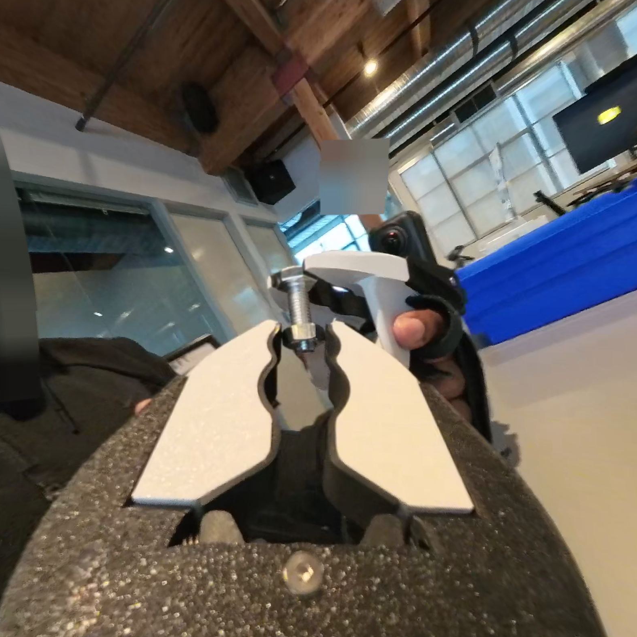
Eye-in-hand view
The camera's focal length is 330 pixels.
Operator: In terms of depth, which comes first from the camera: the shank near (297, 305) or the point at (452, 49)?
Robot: The shank near (297, 305) is closer to the camera.
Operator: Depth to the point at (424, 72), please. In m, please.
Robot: 4.10 m, roughly.
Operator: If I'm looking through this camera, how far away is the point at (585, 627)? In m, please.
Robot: Maybe 0.05 m.
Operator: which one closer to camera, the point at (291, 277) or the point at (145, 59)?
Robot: The closer one is the point at (291, 277).
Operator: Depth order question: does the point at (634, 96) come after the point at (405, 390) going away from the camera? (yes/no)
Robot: Yes.
